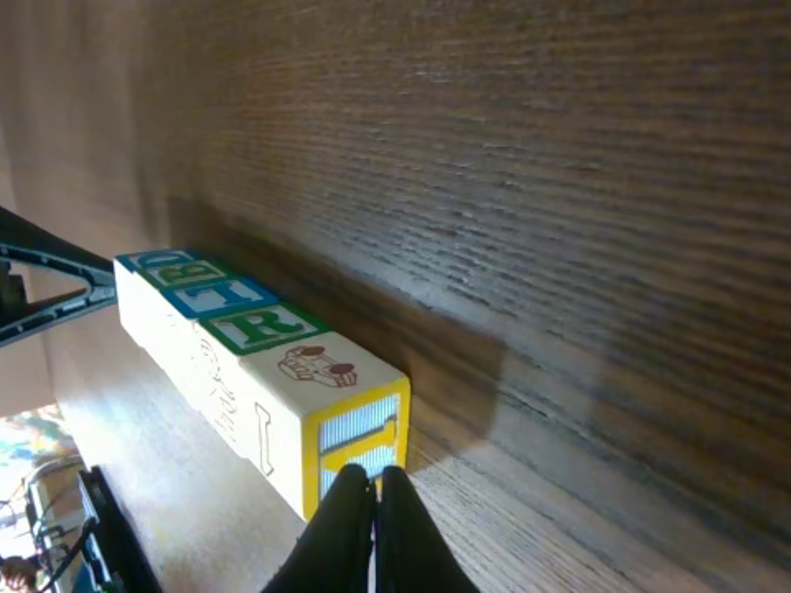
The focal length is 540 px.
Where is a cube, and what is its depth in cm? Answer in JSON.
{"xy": [302, 401], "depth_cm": 11.4}
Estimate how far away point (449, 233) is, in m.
0.109
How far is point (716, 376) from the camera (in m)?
0.074
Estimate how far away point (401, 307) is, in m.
0.125
